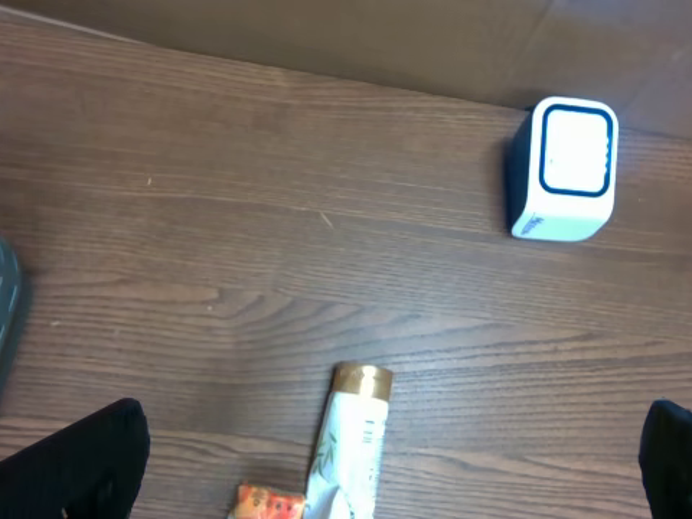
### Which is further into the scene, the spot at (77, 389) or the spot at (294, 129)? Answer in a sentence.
The spot at (294, 129) is deeper.

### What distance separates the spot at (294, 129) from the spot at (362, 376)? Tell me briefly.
Best guess: 26.8 cm.

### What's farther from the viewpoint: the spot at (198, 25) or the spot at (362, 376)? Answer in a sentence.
The more distant is the spot at (198, 25).

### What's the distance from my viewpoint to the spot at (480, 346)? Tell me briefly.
44.0 cm.

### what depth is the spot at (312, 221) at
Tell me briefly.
Somewhere near 46.9 cm.

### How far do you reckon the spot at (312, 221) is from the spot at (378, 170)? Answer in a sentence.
The distance is about 9.1 cm.

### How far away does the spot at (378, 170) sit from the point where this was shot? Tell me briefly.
Roughly 49.3 cm.

